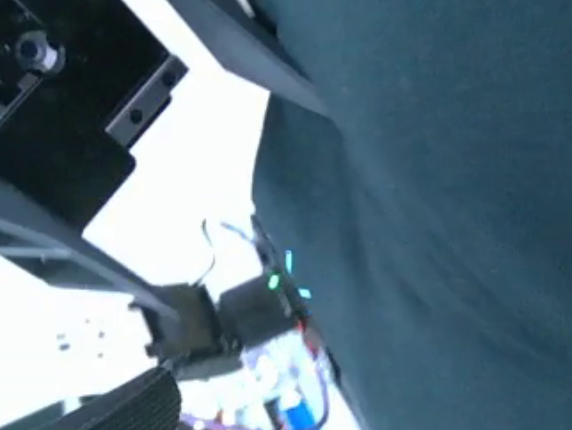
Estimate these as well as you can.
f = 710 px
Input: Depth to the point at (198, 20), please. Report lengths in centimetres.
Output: About 25.7 centimetres from the camera.
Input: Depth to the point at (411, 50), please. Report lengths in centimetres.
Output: About 15.2 centimetres from the camera.
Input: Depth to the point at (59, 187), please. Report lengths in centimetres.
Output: About 28.6 centimetres from the camera.
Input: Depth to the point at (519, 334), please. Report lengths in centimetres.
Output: About 15.8 centimetres from the camera.
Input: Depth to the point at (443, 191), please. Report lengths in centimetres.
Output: About 15.9 centimetres from the camera.
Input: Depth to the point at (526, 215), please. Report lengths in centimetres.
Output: About 13.6 centimetres from the camera.
